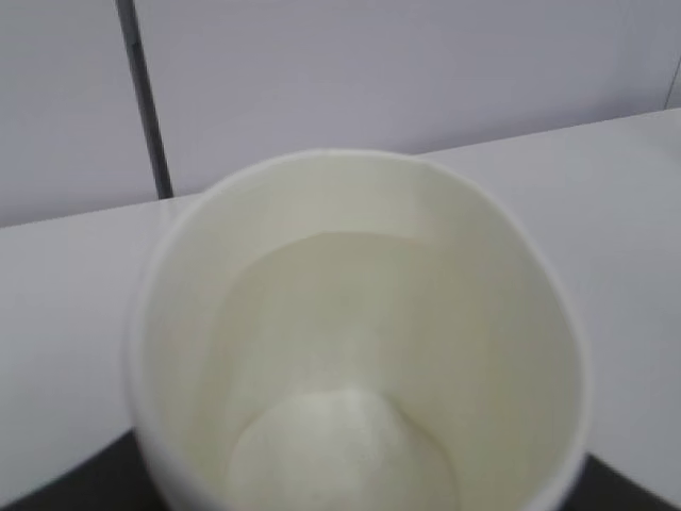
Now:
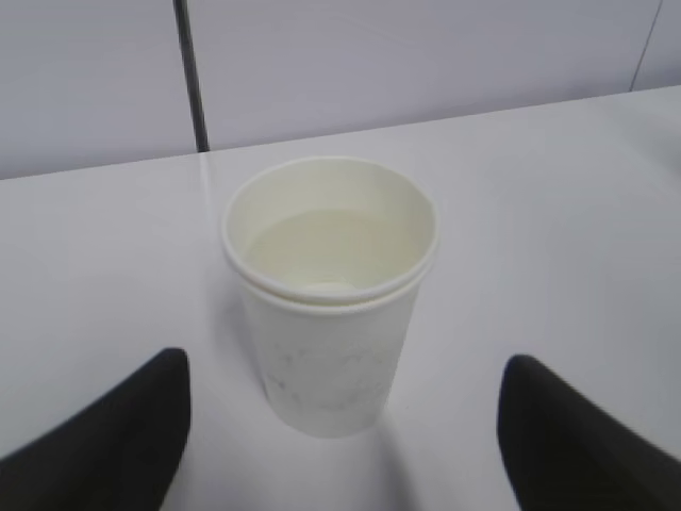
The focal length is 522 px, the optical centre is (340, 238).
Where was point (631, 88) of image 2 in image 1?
[664, 107]
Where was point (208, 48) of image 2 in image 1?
[166, 69]
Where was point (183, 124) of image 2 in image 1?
[139, 163]
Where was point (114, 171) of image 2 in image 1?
[49, 227]
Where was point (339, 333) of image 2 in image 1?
out of view
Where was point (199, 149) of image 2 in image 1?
[160, 193]
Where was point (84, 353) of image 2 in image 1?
out of view
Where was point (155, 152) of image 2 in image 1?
[105, 200]
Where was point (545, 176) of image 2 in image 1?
[591, 213]
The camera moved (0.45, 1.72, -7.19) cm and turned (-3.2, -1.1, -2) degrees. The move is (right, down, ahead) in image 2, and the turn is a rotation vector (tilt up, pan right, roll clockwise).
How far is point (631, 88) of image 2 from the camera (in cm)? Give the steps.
Same point in image 1: (664, 107)
Lens distortion: small
Without the rotation = (664, 107) rotated by (3.2, 1.1, 2) degrees = (688, 86)
Disparity in x = 688 - 631 = 57 px
Pixels from centre = 688 - 340 = 348 px
Depth = (focal length * move right - pixels from centre * move ahead) / disparity = (522 * 0.45 - 348 * (-7.19)) / 57 = (234.9 - (-2502.12)) / 57 = 2737.02 / 57 = 48.0 cm
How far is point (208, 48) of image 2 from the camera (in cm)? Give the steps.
Same point in image 1: (166, 69)
Lens distortion: small
Without the rotation = (166, 69) rotated by (3.2, 1.1, 2) degrees = (180, 31)
Disparity in x = 180 - 208 = -28 px
Pixels from centre = 180 - 340 = -160 px
Depth = (focal length * move right - pixels from centre * move ahead) / disparity = (522 * 0.45 - (-160) * (-7.19)) / (-28) = (234.9 - 1150.4) / (-28) = -915.5 / (-28) = 32.7 cm
